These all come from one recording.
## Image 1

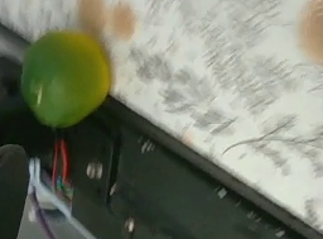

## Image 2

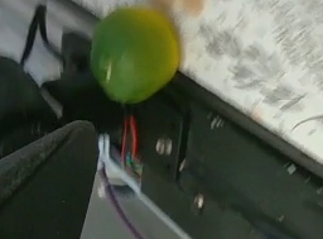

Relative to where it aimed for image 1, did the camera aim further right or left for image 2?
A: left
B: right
A
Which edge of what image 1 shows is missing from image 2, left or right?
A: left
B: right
B
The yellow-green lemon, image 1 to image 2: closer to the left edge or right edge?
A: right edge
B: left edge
A
